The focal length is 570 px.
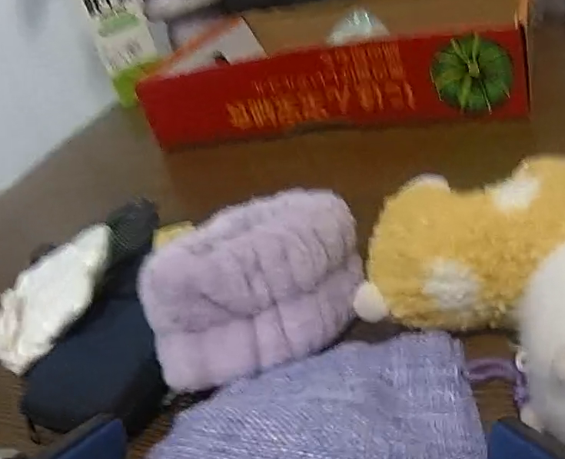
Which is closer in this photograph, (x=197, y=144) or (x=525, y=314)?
(x=525, y=314)

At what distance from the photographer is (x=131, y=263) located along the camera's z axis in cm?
28.0

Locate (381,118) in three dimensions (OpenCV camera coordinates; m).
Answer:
(0.074, -0.084, 0.421)

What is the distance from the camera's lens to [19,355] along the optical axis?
268 millimetres

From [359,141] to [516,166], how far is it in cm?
12.5

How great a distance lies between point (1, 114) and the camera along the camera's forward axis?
105.7 centimetres

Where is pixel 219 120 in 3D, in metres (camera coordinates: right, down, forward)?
(-0.053, -0.093, 0.477)

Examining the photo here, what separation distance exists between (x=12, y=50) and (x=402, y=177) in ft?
2.94

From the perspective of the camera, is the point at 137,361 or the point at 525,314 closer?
the point at 525,314

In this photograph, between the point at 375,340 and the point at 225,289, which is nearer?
the point at 225,289

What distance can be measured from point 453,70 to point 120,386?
299 millimetres

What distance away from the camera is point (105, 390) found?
0.22 metres

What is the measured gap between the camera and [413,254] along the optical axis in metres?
0.21

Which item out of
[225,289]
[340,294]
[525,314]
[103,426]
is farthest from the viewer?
[340,294]

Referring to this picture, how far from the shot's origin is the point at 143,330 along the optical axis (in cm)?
24.3

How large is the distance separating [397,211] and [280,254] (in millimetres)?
49

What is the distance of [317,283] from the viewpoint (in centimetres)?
22.0

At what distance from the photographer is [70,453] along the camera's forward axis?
101 millimetres

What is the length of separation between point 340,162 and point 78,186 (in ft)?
0.88

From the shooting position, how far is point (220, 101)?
0.46 m

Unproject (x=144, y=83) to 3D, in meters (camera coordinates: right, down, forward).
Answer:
(-0.120, -0.129, 0.480)

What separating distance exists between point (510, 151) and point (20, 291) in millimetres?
313

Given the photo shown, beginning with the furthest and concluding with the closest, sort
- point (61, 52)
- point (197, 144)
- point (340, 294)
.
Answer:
point (61, 52) > point (197, 144) > point (340, 294)
